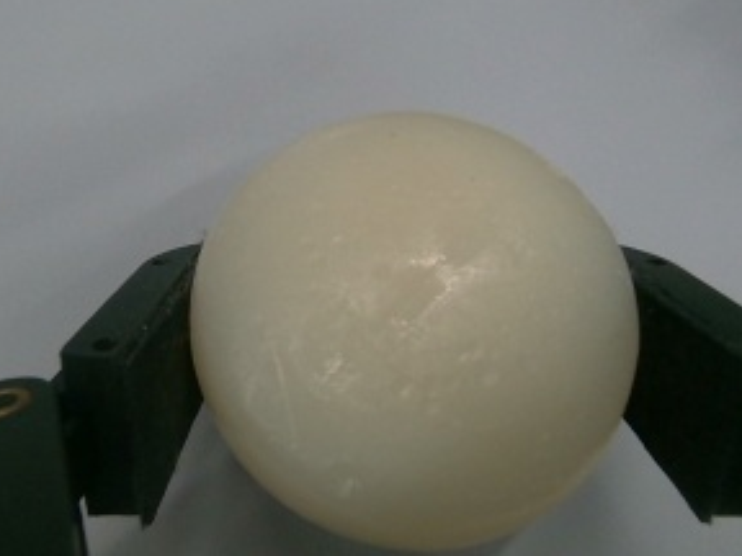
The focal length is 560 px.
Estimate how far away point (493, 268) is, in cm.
7.1
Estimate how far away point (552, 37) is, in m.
0.159
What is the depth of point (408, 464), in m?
0.065
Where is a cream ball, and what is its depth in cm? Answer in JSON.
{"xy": [413, 305], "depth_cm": 6.9}
